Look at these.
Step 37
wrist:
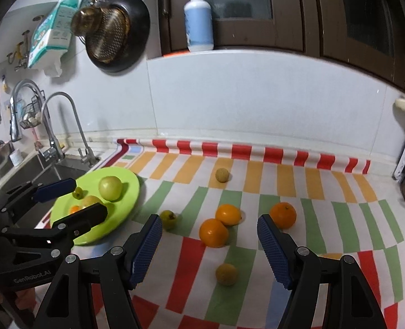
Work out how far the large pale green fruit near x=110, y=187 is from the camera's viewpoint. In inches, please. Relative to the camera, the large pale green fruit near x=110, y=187 sits at a depth of 11.2 in.
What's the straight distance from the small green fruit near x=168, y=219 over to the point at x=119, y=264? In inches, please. The small green fruit near x=168, y=219 and the point at x=119, y=264 are 7.2 in apart.
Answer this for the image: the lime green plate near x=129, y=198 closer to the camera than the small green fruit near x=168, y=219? No.
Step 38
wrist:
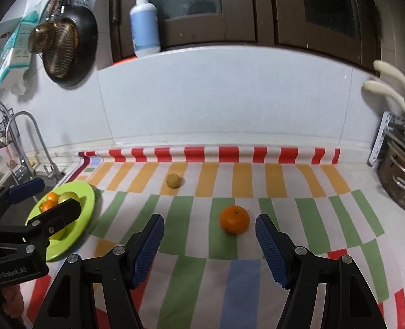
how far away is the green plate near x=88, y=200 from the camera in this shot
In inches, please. The distance between the lens and the green plate near x=88, y=200 is 11.1 in.
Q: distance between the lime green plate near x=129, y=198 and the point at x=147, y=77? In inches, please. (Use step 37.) As the crow flies, the lime green plate near x=129, y=198 to the point at x=147, y=77 is 11.5 in.
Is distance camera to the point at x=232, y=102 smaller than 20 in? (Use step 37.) Yes.
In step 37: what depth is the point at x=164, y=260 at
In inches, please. The camera is separated from the point at x=164, y=260 by 8.1 in.
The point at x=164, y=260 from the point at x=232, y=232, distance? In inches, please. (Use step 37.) The real-world distance between the point at x=164, y=260 and the point at x=232, y=232 is approximately 4.2 in.
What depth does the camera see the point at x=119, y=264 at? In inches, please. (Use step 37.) The photo places the point at x=119, y=264 at a depth of 2.5 in.
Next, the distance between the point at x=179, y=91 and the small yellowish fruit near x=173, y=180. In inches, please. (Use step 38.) A straight line from the point at x=179, y=91 to the small yellowish fruit near x=173, y=180 would be 7.1 in long.
